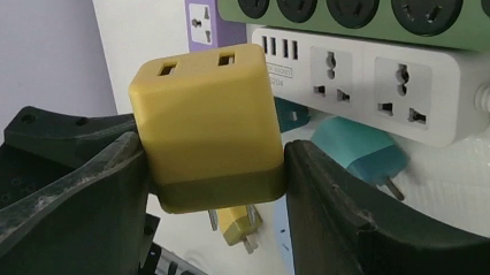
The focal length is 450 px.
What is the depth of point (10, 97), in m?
0.69
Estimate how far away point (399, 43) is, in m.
0.23
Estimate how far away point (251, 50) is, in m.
0.14
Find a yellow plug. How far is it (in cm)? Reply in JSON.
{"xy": [207, 122], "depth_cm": 12.6}
